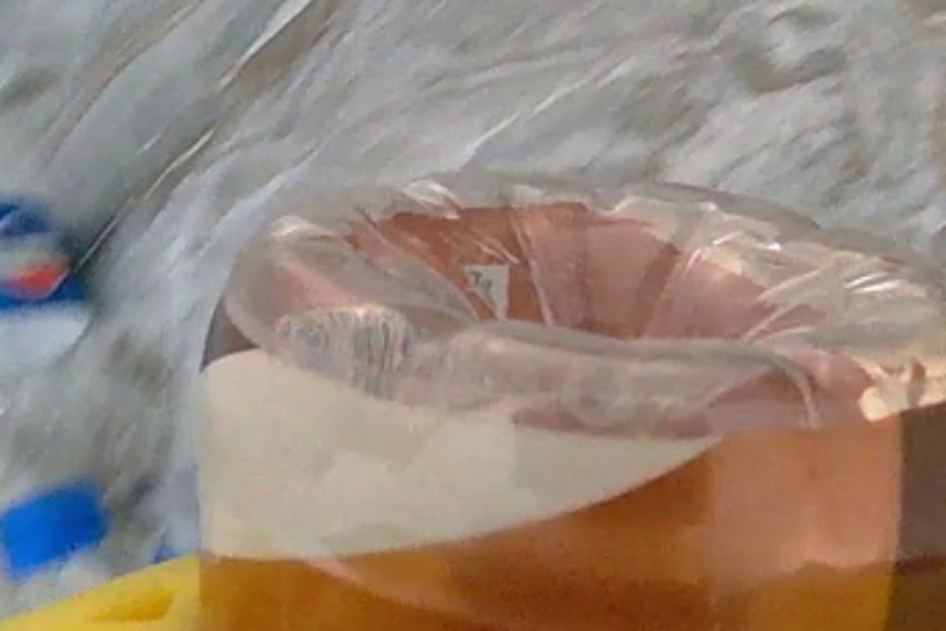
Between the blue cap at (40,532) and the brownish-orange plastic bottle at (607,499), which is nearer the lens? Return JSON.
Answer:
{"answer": "brownish-orange plastic bottle"}
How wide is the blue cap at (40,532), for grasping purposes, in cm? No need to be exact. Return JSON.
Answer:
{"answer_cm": 2}
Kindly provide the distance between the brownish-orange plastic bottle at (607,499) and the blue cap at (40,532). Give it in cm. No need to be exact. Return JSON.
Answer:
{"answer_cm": 32}
